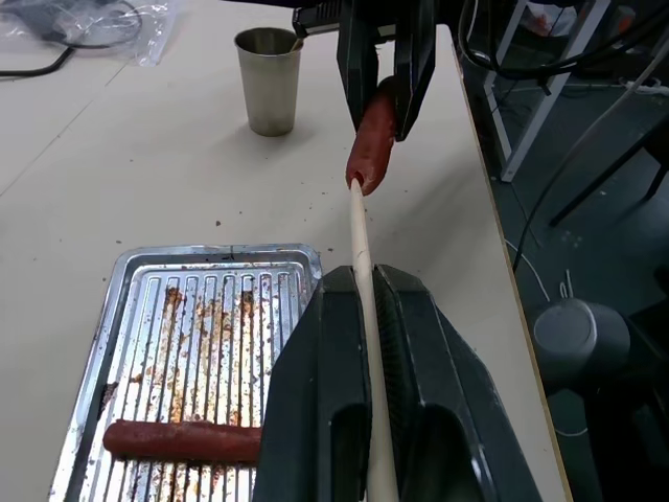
- the cup depth (from camera): 375 mm
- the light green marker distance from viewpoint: No light green marker in this image
